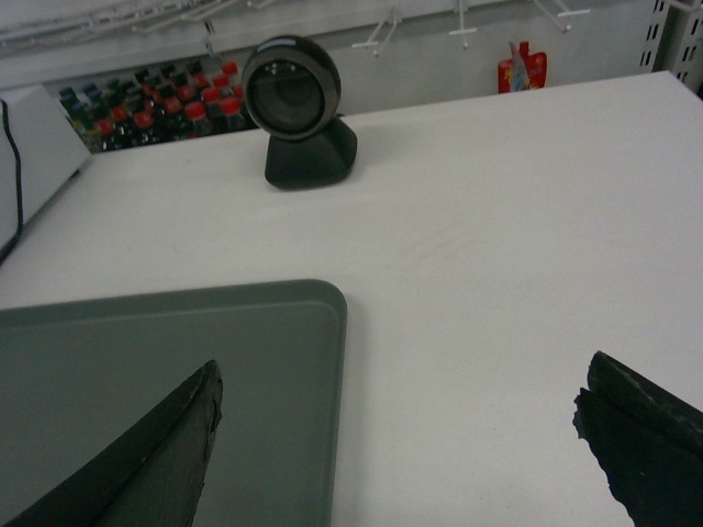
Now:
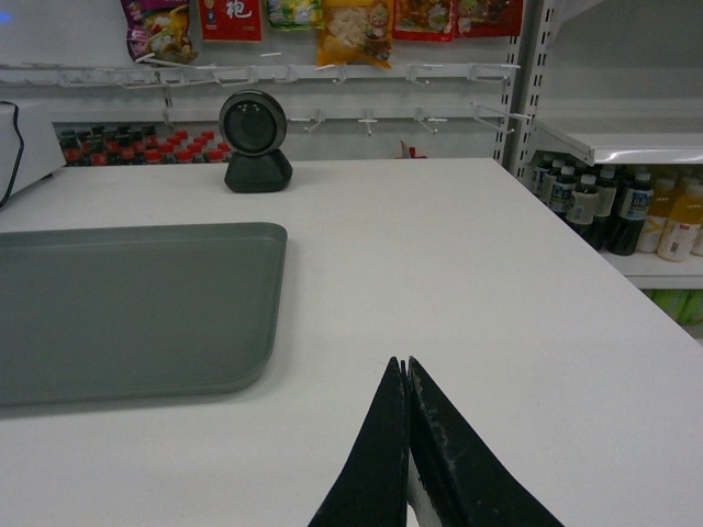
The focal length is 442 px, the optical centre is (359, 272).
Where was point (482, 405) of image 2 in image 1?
out of view
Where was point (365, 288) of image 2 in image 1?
[479, 437]
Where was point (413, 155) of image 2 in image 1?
[526, 55]
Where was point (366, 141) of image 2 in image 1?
[459, 41]
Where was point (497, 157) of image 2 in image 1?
[653, 36]
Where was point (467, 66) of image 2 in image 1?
out of view
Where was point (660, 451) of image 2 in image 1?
out of view
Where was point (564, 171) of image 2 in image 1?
out of view
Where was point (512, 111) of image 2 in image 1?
out of view
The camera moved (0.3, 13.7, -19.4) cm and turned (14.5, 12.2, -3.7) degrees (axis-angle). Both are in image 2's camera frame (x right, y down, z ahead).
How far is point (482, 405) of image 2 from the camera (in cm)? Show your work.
Match in image 1: out of view, so can't triangulate
Depth ≈ 28.7 cm
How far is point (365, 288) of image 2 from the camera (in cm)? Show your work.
Match in image 1: (479, 437)
Lens distortion: small
Corrected for the turn = (479, 437) rotated by (-14.5, -12.2, 3.7) degrees = (376, 578)
Parallax in y = 578 - 288 = 290 px
Pixels from centre = 578 - 272 = 306 px
Depth = (focal length × move down - pixels from centre × move ahead) / parallax = (442 × 13.7 - 306 × (-19.4)) / 290 = (6055.4 - (-5936.4)) / 290 = 11991.8 / 290 = 41.4 cm
